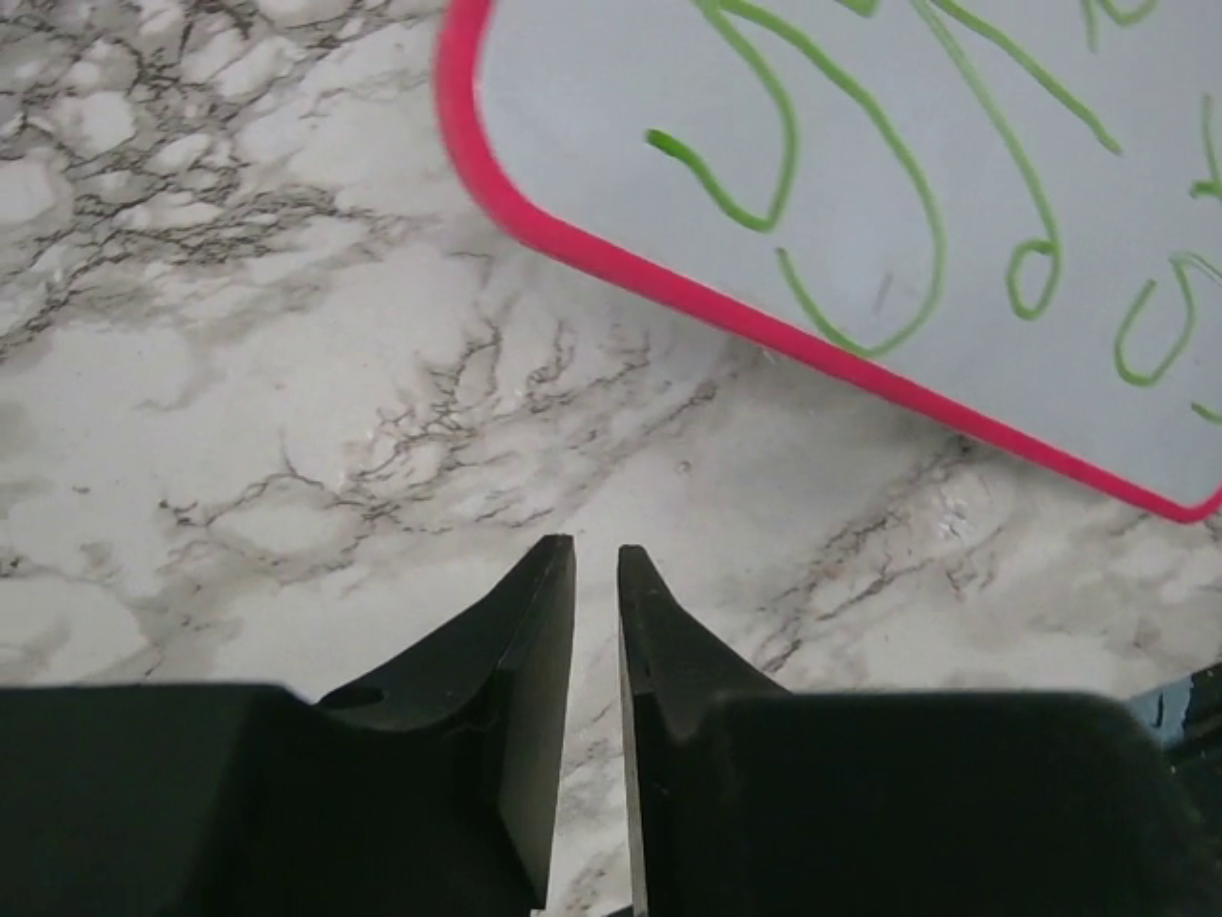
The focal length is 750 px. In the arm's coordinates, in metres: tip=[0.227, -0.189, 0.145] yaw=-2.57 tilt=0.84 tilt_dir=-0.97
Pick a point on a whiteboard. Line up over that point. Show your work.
Whiteboard: at (951, 201)
Spot straight below the gripper: (610, 505)
Error right in the picture ≈ 0.078 m
Error up in the picture ≈ 0.076 m
Picture right, in the arm's axes = (cos(yaw), sin(yaw)) = (cos(-2.57), sin(-2.57)) = (-0.841, -0.541)
Picture up, in the arm's axes = (-sin(yaw), cos(yaw)) = (0.541, -0.841)
Move = error right × picture right + error up × picture up = 0.078 × (-0.841, -0.541) + 0.076 × (0.541, -0.841) = (-0.024, -0.106) m
Target = tip + move = (0.227, -0.189) + (-0.024, -0.106) = (0.203, -0.295) m
Distance to move = √((-0.024)² + (-0.106)²) = 0.109 m
Lined up before moving (within 0.02 m)? 0.109 ≥ 0.02, so no
